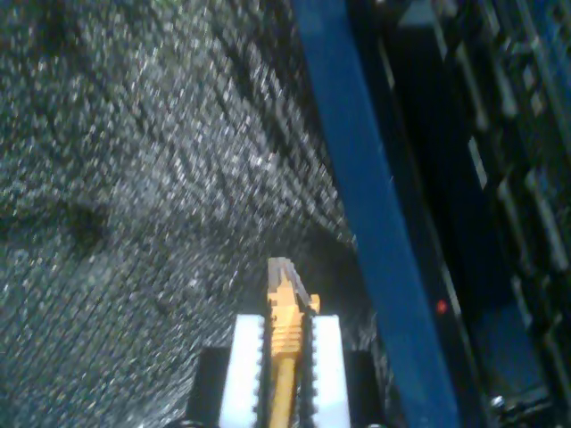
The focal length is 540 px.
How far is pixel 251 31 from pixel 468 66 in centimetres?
18.4

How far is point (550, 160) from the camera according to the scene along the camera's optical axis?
35.6 centimetres

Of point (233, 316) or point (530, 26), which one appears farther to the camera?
point (233, 316)

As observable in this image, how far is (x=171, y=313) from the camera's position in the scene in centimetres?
42.8

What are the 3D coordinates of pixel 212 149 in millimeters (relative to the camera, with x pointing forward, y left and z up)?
(449, 65, 52)

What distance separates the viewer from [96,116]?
0.421 metres

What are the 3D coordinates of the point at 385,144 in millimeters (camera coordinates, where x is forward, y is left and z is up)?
(516, -89, 65)

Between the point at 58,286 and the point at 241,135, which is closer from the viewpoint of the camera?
the point at 58,286

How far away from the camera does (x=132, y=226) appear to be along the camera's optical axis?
1.396ft

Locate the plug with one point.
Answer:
(285, 299)

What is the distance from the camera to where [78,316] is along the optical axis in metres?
0.404

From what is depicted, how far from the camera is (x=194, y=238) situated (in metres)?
0.442

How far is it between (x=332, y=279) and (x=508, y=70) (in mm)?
217

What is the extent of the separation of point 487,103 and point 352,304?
199 mm

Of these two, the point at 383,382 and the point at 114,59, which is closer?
the point at 114,59

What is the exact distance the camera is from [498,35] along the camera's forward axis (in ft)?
1.219

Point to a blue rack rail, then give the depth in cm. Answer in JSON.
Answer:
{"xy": [357, 195], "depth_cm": 49.8}

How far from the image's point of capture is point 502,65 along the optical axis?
37.5 cm

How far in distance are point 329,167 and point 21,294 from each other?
264mm
